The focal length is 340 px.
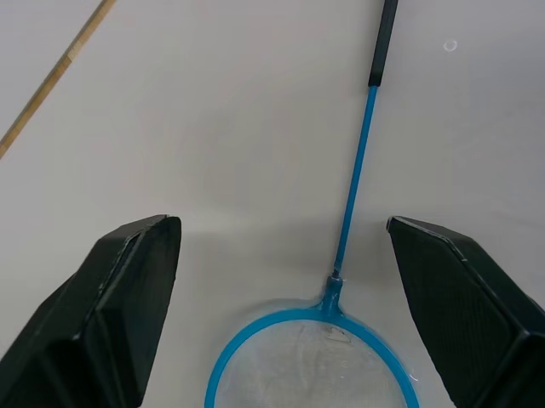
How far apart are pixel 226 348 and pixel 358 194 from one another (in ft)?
0.23

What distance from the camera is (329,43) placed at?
0.350 ft

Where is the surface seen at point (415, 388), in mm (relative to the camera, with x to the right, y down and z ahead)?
(44, 57, 102)

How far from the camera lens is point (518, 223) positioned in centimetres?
9.6

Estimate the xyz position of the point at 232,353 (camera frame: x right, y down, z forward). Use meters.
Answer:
(-0.014, 0.052, 0.117)

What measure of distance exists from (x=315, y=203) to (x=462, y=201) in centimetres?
4.4

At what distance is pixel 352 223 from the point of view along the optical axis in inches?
4.36

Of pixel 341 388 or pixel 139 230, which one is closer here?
pixel 139 230

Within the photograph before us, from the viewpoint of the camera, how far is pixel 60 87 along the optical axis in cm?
14.4

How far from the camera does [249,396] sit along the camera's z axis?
115 mm

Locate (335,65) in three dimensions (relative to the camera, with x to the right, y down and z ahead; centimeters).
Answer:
(2.0, -4.4, 10.7)

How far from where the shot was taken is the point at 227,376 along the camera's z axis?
11.8 centimetres

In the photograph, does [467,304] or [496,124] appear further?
[496,124]

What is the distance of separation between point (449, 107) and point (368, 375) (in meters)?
0.09

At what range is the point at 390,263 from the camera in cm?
10.6

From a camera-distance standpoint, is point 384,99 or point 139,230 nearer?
point 139,230

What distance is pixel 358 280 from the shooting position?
11.0cm

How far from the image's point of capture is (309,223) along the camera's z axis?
111 millimetres

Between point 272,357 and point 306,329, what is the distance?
1.6cm

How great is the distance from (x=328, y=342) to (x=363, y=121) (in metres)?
0.07

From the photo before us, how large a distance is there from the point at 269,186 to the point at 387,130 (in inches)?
1.67
